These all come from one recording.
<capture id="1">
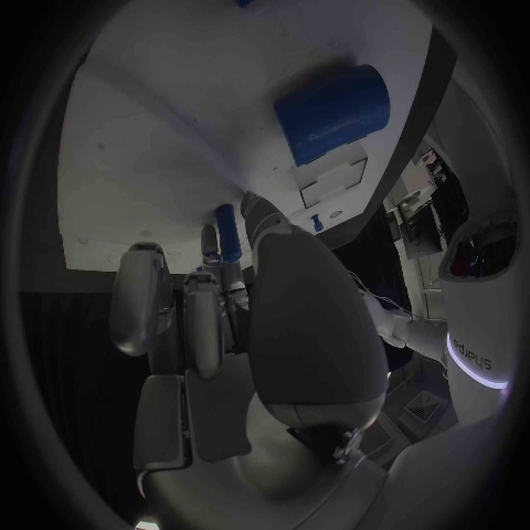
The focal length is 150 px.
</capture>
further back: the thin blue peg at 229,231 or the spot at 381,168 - The spot at 381,168.
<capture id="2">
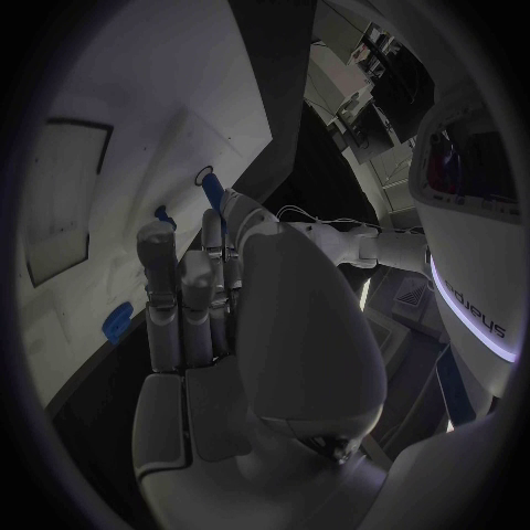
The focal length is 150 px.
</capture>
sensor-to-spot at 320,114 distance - 1146 millimeters.
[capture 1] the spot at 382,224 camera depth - 1177 millimeters.
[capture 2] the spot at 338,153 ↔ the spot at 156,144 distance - 1491 millimeters.
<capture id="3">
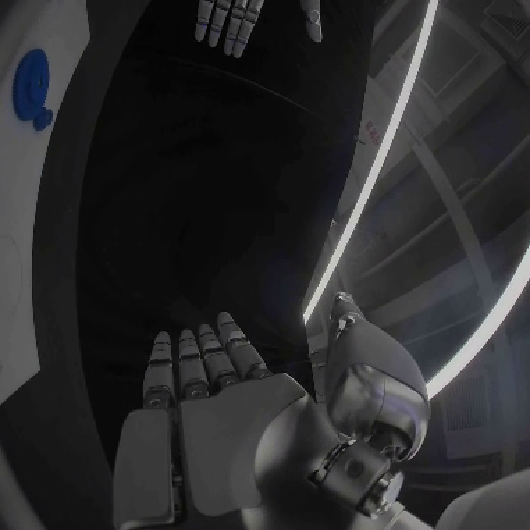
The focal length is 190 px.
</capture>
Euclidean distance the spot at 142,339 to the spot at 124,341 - 88 millimeters.
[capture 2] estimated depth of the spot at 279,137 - 221 millimeters.
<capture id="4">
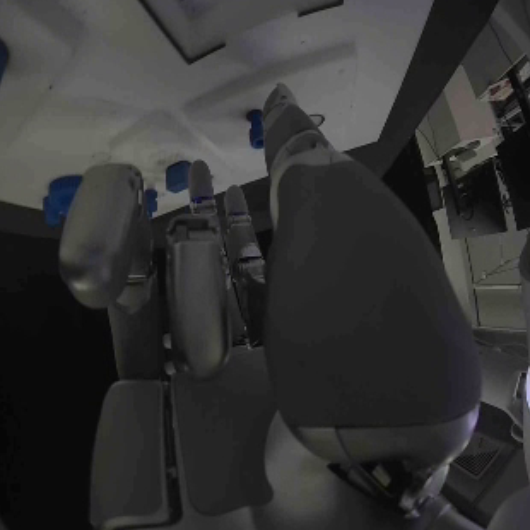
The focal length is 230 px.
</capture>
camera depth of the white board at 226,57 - 98 millimeters.
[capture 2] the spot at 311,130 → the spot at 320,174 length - 362 millimeters.
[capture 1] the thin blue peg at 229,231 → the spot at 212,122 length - 66 millimeters.
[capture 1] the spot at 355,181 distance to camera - 126 millimeters.
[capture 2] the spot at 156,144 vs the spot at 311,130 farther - The spot at 311,130.
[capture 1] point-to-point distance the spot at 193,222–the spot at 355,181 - 163 millimeters.
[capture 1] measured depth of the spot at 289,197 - 162 millimeters.
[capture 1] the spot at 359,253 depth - 1292 millimeters.
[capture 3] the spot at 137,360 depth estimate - 707 millimeters.
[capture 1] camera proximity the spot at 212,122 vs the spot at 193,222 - The spot at 212,122.
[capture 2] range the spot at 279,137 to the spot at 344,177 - 1244 millimeters.
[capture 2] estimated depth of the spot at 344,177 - 1134 millimeters.
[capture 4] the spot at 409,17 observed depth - 81 millimeters.
